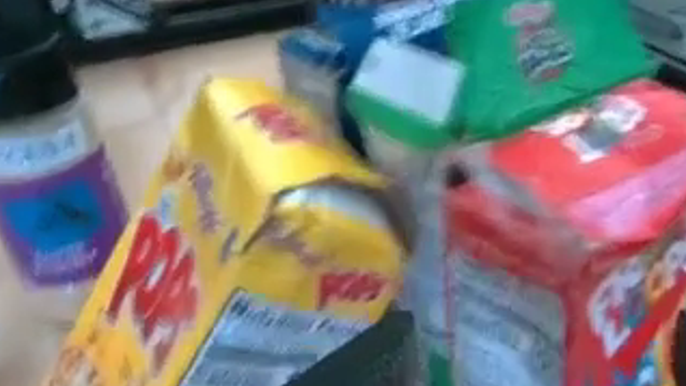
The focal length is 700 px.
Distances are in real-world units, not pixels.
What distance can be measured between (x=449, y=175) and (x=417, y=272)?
4.6 cm

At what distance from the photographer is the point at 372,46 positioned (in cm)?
17.5

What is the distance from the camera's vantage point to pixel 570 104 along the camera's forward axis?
17.1 cm

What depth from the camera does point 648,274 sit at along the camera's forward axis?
0.452 feet

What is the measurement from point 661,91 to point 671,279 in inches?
1.88

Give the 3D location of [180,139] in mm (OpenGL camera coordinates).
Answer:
(-43, 15, -204)

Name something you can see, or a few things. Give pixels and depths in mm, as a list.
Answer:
- yellow cereal box (225, 313): 151 mm
- red box (592, 324): 132 mm

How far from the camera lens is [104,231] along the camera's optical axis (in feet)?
0.97

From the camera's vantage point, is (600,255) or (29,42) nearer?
(600,255)

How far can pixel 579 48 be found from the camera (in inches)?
6.89

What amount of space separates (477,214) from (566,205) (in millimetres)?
18

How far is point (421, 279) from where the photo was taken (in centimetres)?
18.6

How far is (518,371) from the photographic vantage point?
14.9cm

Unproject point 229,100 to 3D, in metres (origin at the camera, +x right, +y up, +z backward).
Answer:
(-0.028, 0.024, -0.189)

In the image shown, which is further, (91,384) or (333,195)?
(91,384)

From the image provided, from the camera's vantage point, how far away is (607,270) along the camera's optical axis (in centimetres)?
12.6

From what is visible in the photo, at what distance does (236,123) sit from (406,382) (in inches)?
3.98

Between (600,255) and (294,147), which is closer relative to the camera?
(600,255)
